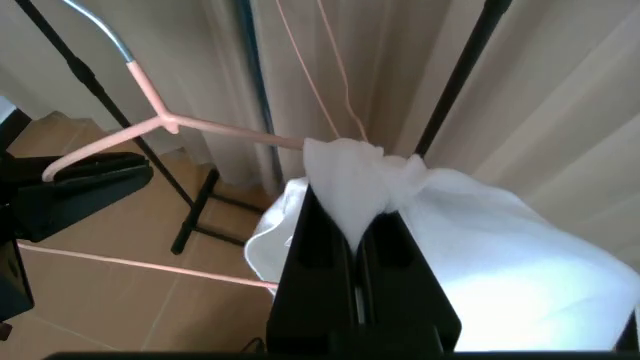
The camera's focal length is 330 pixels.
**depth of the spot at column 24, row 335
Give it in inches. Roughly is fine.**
It's 46 in away.

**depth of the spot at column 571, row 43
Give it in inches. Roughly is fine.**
It's 19 in away.

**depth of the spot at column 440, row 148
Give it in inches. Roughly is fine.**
It's 34 in away.

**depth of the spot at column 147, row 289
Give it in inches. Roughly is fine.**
It's 49 in away.

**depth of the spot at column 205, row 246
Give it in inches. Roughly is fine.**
It's 53 in away.

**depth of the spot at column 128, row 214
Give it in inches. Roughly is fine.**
It's 55 in away.

